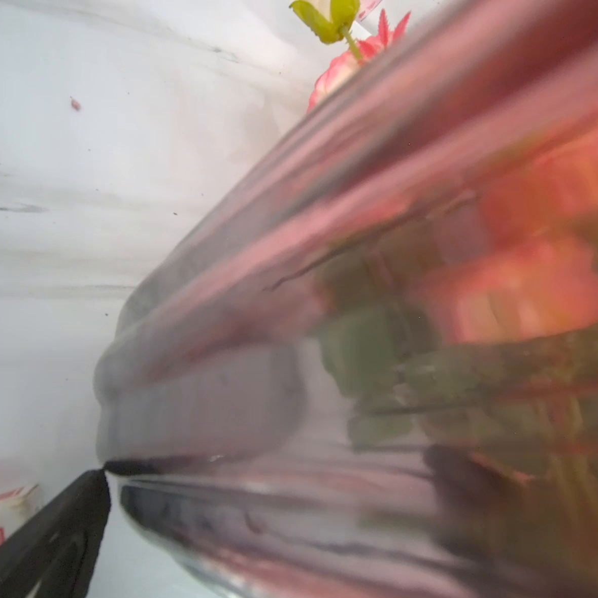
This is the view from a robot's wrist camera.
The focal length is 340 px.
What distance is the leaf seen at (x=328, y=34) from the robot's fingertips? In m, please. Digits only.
0.204

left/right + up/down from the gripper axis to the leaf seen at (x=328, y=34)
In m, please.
right: 0.029; up: 0.123

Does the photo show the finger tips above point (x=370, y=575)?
yes

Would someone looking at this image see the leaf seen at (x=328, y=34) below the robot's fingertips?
no

